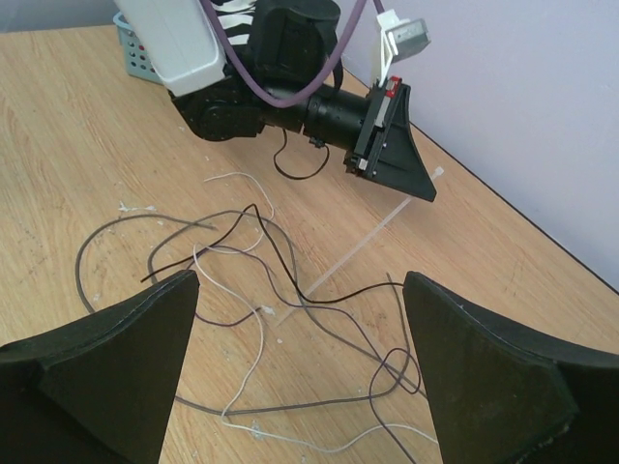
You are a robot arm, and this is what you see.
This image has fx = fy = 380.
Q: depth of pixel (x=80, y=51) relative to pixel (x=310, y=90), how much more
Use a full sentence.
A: Along the optical axis, pixel (x=80, y=51) is offset behind pixel (x=310, y=90) by 24.1cm.
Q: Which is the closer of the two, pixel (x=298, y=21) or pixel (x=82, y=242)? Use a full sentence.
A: From the camera's viewpoint, the closer of pixel (x=298, y=21) and pixel (x=82, y=242) is pixel (x=298, y=21).
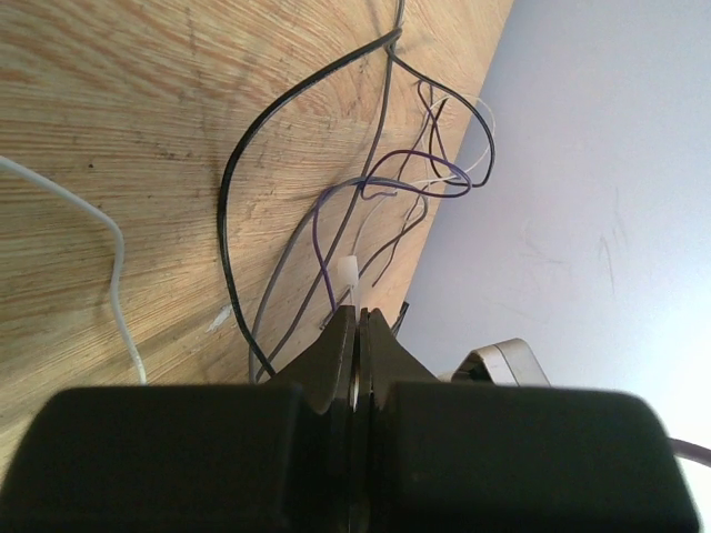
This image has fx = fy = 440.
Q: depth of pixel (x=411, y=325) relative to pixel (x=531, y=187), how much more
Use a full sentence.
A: Along the optical axis, pixel (x=411, y=325) is offset behind pixel (x=531, y=187) by 15.5cm.
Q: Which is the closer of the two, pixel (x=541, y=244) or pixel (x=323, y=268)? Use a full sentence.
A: From the camera's viewpoint, the closer of pixel (x=541, y=244) and pixel (x=323, y=268) is pixel (x=323, y=268).
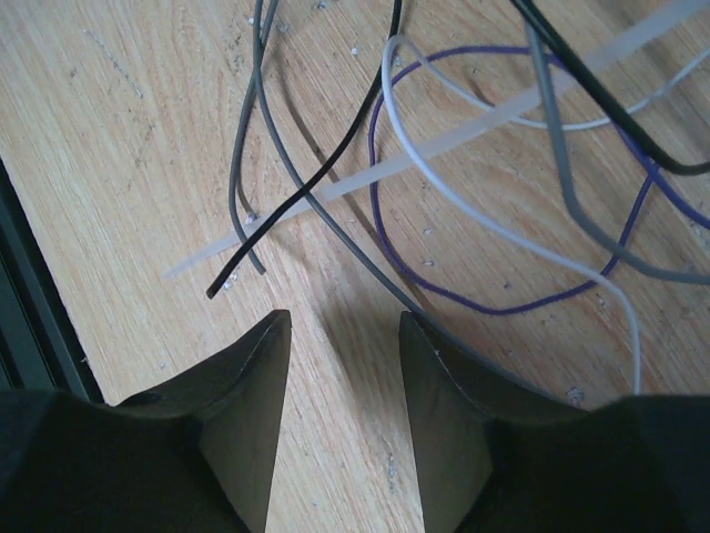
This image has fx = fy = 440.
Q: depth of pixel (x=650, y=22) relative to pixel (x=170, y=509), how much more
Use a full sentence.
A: Along the optical axis, pixel (x=650, y=22) is offset behind pixel (x=170, y=509) by 6.7cm.
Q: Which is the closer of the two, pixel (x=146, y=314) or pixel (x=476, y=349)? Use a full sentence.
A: From the camera's viewpoint, the closer of pixel (x=146, y=314) and pixel (x=476, y=349) is pixel (x=476, y=349).
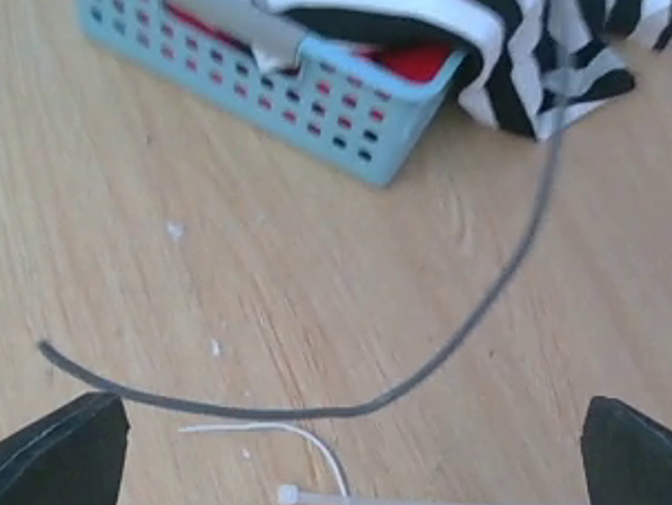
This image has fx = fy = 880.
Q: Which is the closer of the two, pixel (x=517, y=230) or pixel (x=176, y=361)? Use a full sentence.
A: From the camera's viewpoint, the closer of pixel (x=517, y=230) and pixel (x=176, y=361) is pixel (x=176, y=361).
